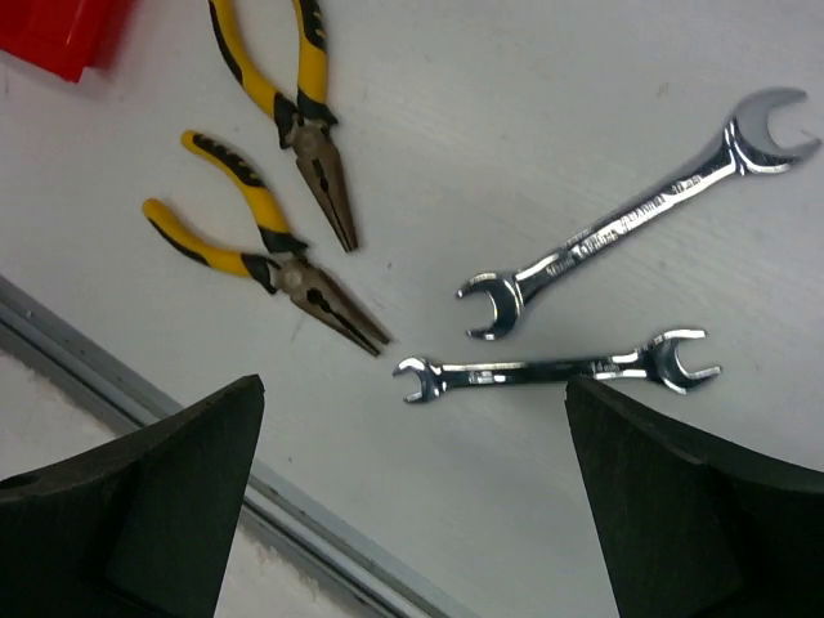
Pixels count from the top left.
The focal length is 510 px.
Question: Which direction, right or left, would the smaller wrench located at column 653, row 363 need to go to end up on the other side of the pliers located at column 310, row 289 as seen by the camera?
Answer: Left.

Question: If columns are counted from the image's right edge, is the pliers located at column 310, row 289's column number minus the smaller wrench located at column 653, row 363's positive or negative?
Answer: Positive.

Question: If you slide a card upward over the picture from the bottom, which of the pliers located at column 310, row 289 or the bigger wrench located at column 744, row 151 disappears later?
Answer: The bigger wrench.

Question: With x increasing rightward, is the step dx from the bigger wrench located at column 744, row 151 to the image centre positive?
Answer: No.

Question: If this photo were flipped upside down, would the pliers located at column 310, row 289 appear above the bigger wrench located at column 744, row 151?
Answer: Yes.

